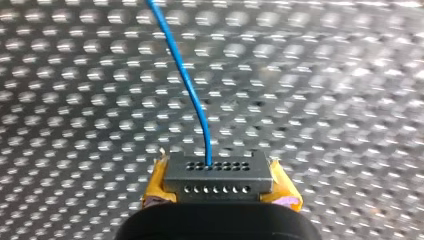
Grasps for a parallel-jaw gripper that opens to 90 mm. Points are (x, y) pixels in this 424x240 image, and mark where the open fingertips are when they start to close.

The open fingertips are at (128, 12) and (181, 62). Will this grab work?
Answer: No

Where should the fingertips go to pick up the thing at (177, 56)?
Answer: [[165, 96], [212, 51]]

